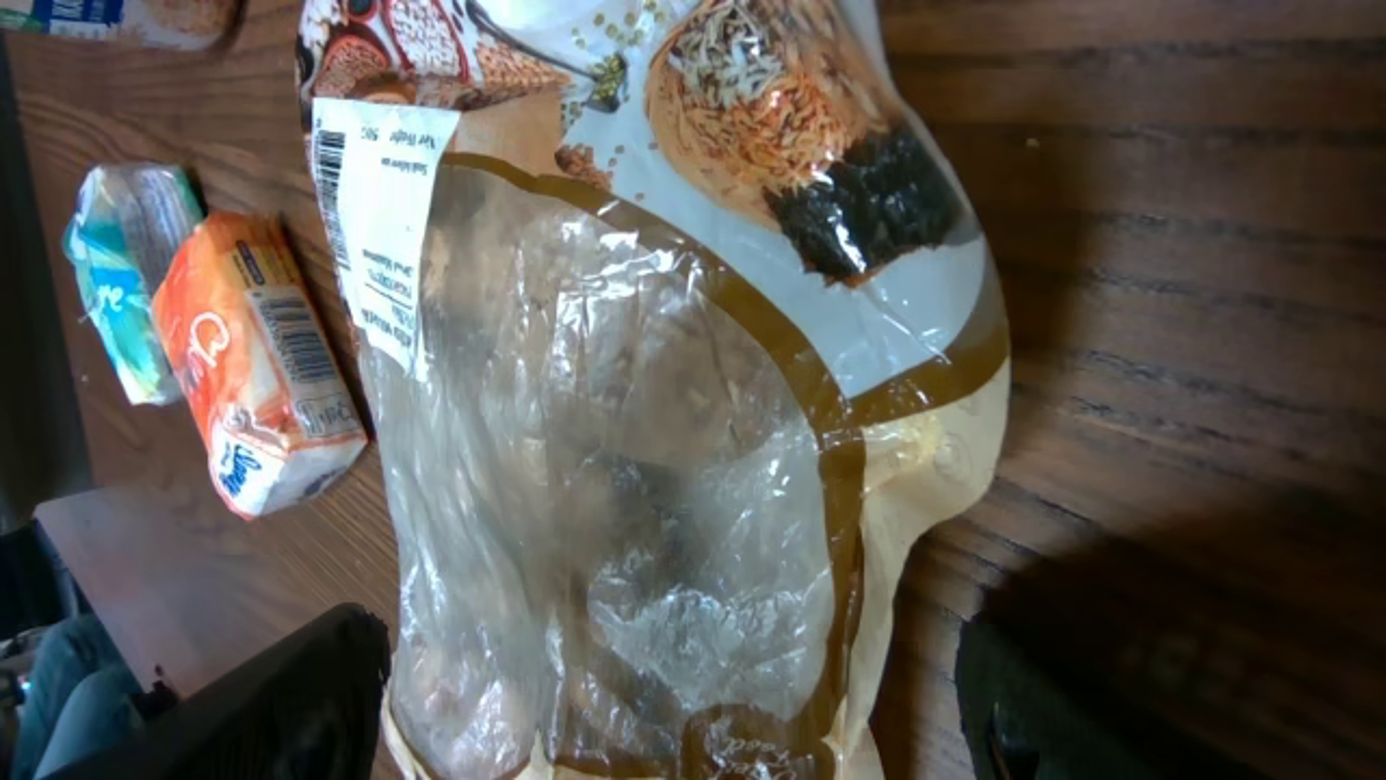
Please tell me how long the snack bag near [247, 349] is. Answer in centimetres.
7.9 centimetres
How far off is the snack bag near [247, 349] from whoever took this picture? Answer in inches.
7.2 inches
